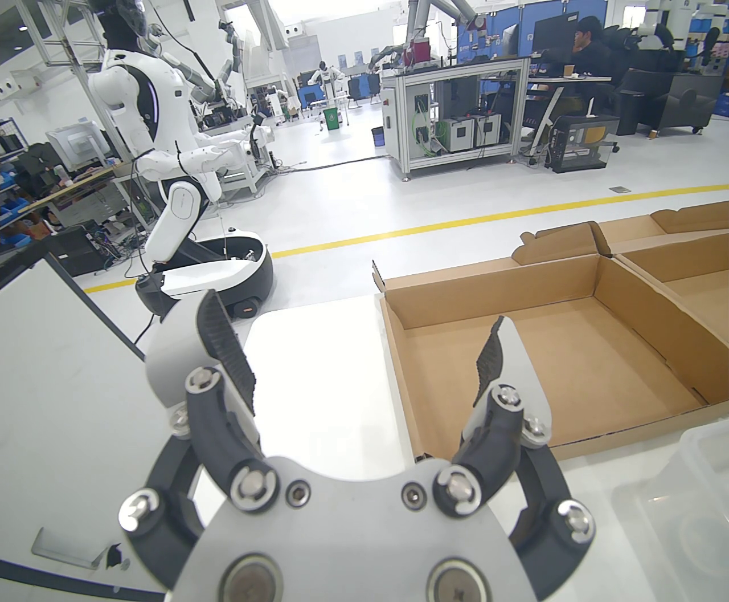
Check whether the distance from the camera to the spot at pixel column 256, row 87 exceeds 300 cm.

yes

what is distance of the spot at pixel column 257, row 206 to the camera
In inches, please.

Close to 115.6 in.

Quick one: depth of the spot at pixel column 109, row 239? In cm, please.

Maybe 254.8 cm.

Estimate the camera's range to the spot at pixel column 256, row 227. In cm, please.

Estimated at 254.4 cm.

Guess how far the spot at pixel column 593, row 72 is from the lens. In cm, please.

It's roughly 227.4 cm from the lens.

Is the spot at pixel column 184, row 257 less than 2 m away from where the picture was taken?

yes

